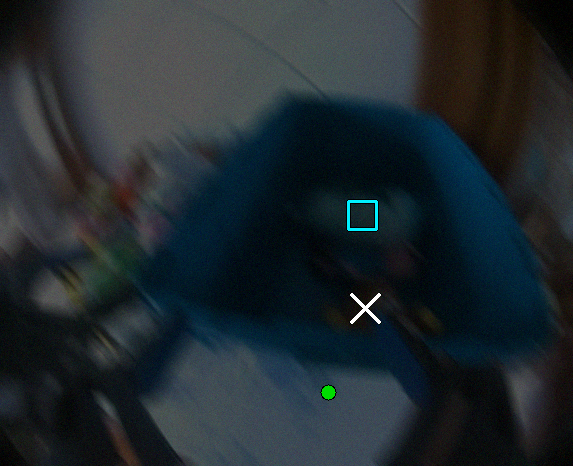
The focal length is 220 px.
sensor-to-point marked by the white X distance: 33.7 cm
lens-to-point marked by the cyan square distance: 38.2 cm
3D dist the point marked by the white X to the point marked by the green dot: 17.7 cm
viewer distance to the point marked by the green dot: 33.7 cm
